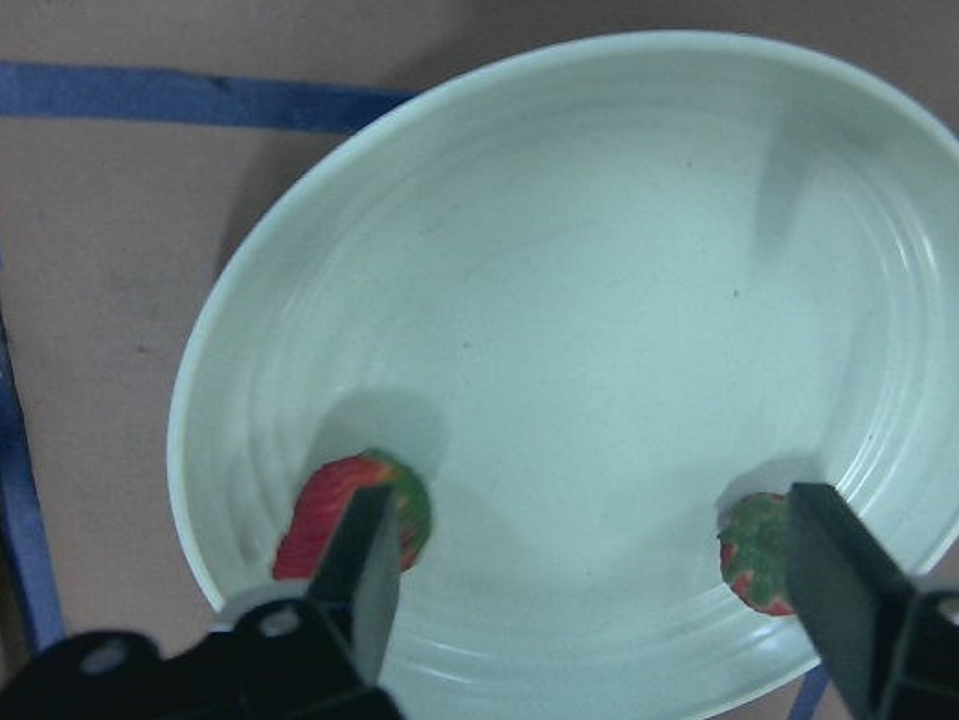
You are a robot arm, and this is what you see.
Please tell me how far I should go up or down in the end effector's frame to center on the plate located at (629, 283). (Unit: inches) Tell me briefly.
It's 1.5 inches up.
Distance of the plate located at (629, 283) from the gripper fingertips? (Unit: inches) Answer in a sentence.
Measured from the fingertips, the plate located at (629, 283) is 2.3 inches away.
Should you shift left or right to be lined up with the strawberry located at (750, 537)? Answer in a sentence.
To reach the strawberry located at (750, 537), the hand has to go right.
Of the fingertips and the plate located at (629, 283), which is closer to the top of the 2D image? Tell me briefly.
The plate located at (629, 283) is closer to the top edge than the fingertips.
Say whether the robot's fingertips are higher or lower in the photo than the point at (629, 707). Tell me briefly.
In the photo, the robot's fingertips appear higher than the point at (629, 707).
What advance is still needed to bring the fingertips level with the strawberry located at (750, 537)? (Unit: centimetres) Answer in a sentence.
The approach-axis offset between the TCP and the strawberry located at (750, 537) is 5.8 centimetres.
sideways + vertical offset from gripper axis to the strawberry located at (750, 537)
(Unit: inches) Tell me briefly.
Go 1.7 inches right and 1.2 inches down.
